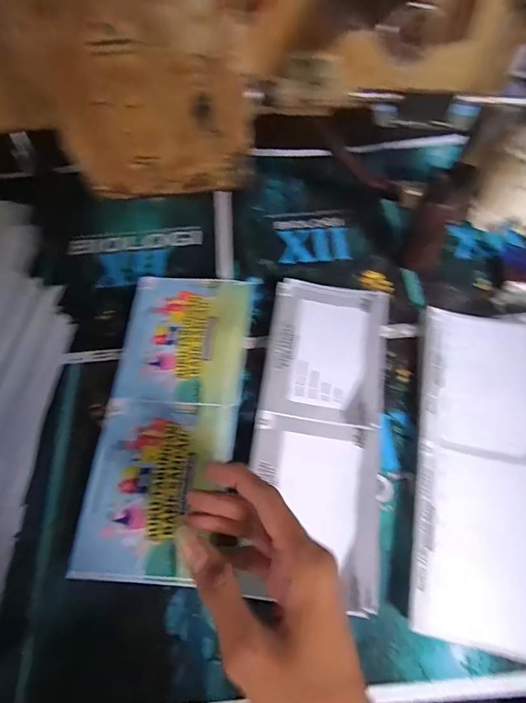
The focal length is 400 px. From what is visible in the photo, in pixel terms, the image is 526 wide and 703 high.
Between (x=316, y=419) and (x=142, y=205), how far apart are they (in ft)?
1.31

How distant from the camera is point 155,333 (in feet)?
1.42

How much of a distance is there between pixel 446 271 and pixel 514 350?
0.481ft

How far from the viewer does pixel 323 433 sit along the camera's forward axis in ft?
1.24

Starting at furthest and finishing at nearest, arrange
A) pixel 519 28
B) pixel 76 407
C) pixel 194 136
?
pixel 76 407, pixel 519 28, pixel 194 136

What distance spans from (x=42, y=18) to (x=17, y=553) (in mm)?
389

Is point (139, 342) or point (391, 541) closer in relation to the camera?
point (391, 541)

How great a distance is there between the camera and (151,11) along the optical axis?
21.2 centimetres

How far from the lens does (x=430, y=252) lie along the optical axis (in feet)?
1.50

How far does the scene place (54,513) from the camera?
1.213ft

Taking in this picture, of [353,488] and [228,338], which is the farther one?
[228,338]

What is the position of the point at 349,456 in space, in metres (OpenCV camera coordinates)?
(0.080, 0.097, 0.367)

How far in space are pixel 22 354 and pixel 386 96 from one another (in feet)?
1.31

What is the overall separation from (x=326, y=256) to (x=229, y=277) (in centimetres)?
12.4

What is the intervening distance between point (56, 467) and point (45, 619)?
0.417 ft

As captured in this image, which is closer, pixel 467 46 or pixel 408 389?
pixel 467 46

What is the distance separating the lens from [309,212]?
553 mm

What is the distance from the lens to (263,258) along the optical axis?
51.2cm

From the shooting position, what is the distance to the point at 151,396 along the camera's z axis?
1.315 feet

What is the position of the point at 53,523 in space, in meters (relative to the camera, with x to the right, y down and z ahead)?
(-0.192, 0.157, 0.366)

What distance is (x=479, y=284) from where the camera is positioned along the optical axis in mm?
474

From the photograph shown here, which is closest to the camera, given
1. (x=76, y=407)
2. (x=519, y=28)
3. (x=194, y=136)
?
(x=194, y=136)

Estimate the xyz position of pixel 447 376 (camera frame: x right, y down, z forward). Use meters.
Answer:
(0.187, 0.025, 0.402)
